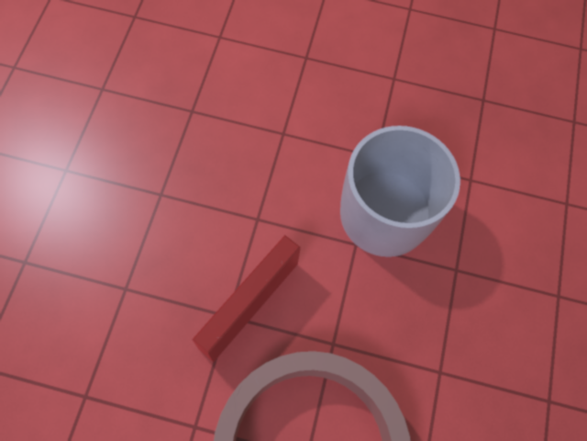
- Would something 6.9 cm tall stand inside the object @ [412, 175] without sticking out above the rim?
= nope
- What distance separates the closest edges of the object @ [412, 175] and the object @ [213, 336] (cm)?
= 3.2
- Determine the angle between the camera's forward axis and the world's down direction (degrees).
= 22
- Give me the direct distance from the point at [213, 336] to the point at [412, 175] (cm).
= 14.9
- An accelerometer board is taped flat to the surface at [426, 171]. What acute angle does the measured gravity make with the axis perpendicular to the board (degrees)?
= 88
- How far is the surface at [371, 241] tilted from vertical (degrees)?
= 2
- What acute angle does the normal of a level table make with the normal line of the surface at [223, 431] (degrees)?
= 0
